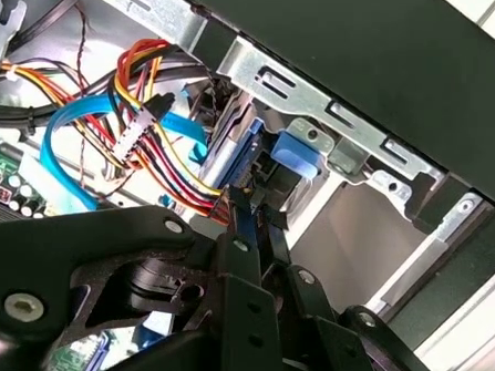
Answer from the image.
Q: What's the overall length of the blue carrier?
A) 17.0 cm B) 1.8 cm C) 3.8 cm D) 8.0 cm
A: B
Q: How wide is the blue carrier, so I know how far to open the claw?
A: 1.0 cm
